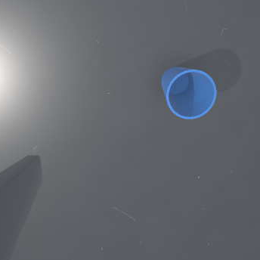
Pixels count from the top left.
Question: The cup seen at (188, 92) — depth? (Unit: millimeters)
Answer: 467

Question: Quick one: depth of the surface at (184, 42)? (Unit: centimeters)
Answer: 46

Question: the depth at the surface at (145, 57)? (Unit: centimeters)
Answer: 46

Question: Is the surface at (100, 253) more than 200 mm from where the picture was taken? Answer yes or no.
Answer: Yes.

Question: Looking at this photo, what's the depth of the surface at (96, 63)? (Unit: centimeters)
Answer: 46

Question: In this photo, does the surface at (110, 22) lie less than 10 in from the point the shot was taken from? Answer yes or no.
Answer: No.

